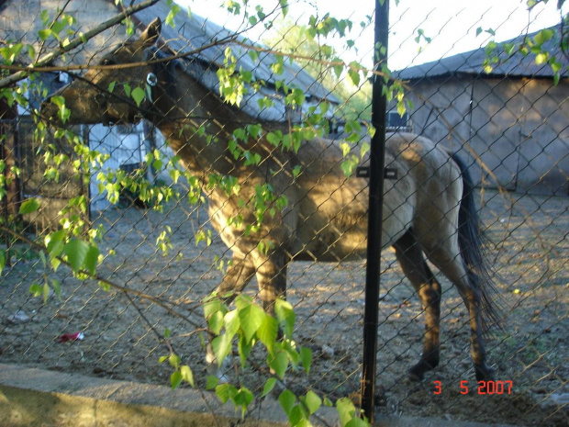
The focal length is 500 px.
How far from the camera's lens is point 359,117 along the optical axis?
1.86 m

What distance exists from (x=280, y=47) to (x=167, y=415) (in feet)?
5.72

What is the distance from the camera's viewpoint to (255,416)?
2275mm

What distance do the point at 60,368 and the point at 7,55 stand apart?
2374mm

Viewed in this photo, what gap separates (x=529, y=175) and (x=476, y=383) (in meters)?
10.2

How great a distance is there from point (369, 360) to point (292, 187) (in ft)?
4.90

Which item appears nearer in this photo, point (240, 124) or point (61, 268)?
point (240, 124)

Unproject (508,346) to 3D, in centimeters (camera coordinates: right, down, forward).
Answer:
(176, 104, 388)

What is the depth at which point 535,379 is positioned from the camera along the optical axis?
3291 millimetres

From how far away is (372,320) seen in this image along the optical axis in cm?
220

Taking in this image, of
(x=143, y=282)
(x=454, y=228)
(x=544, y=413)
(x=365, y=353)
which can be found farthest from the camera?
(x=143, y=282)

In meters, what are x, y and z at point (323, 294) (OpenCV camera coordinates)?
(0.42, 0.87, 5.37)

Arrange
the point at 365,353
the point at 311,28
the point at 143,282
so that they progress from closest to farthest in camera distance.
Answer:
the point at 311,28, the point at 365,353, the point at 143,282

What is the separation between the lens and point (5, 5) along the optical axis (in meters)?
10.1

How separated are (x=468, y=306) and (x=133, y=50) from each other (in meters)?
2.93

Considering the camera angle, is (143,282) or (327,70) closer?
(327,70)

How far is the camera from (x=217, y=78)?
3082 millimetres

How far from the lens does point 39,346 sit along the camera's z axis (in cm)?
381

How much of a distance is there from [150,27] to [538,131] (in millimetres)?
12034

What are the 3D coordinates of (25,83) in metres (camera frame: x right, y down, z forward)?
(-1.19, -0.60, 2.28)

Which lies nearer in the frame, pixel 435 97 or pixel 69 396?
pixel 69 396

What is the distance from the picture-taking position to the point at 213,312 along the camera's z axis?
131cm

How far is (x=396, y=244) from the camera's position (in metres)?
3.97
